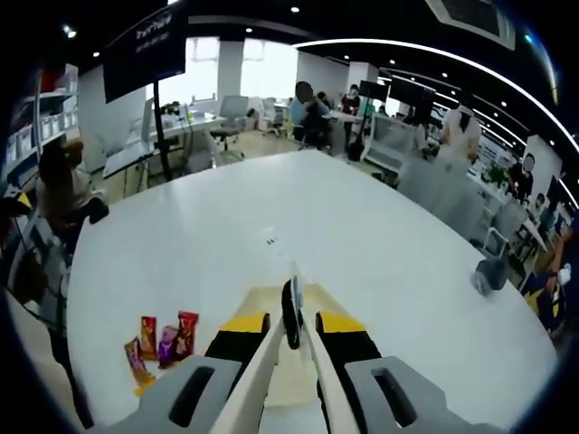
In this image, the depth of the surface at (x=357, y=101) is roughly 342 cm.
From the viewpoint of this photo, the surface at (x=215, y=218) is 48 cm away.
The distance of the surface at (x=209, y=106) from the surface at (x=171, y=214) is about 451 cm.
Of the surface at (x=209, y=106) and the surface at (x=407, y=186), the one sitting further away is the surface at (x=209, y=106).
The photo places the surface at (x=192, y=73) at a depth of 288 cm.
